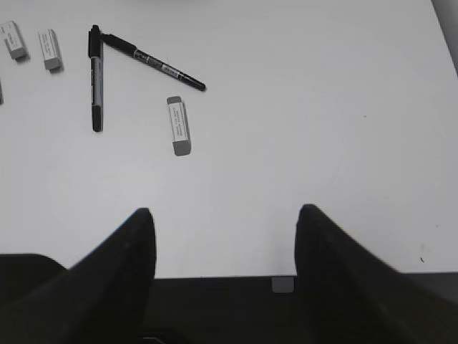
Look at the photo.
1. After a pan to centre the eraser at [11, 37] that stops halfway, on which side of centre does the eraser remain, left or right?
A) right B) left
B)
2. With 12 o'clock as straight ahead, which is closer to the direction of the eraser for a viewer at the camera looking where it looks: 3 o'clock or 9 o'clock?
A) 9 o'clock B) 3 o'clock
A)
